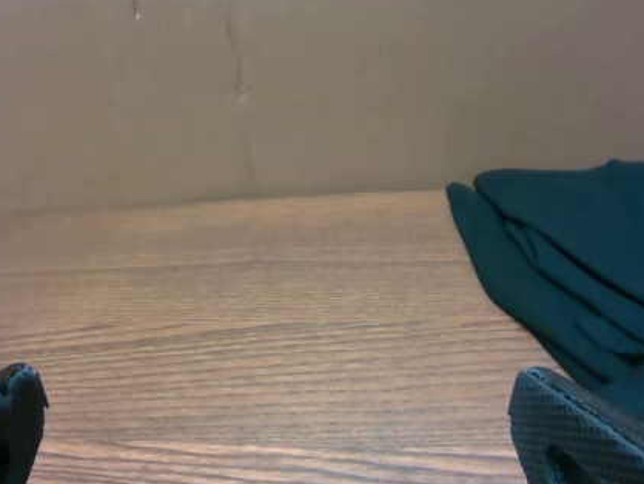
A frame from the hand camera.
Distance from the jaw tips to the black garment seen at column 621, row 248 along the approach axis?
Approximately 11.6in

Which way, and how far, should the hand shift sideways to be centered on the black garment?
Right 11.4in

